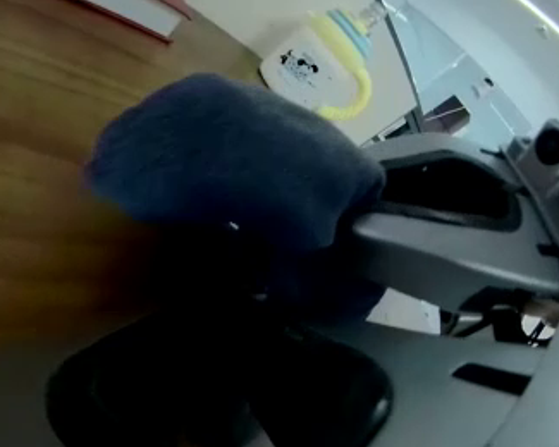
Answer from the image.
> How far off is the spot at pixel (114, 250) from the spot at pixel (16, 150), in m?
0.061 meters
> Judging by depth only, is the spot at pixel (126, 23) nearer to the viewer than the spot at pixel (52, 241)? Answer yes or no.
no
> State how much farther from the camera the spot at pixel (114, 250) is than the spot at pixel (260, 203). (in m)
0.029 meters
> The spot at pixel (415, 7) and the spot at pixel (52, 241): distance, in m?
4.843 meters
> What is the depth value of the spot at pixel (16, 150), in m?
0.067 meters
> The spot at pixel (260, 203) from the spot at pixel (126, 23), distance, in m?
0.229 meters
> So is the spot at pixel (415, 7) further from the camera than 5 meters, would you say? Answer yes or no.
no
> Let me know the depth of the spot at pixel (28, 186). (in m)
0.069 meters
